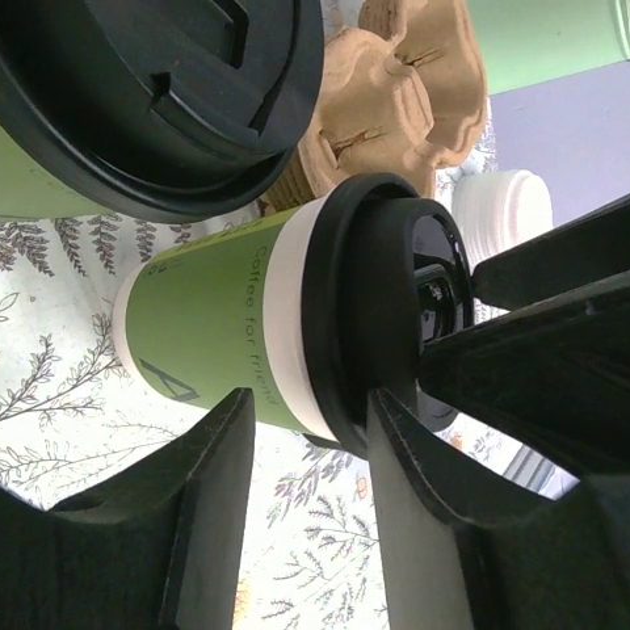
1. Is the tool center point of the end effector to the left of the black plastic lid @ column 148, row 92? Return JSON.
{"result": false}
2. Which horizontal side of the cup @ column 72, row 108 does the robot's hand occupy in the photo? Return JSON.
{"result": "right"}
